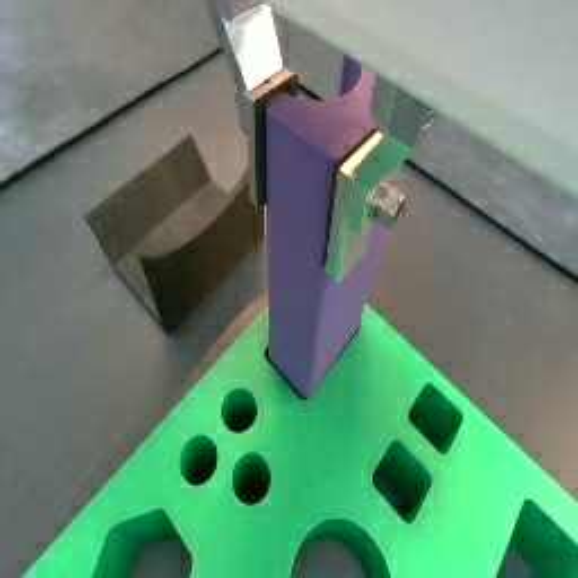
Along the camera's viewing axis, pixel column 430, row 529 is 7.4 inches out.
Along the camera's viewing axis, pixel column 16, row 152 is 14.6 inches out.
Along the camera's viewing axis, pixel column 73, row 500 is 9.3 inches out.
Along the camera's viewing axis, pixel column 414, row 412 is 9.8 inches out.
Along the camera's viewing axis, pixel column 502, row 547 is 7.3 inches out.
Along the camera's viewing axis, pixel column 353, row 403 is 8.7 inches out.
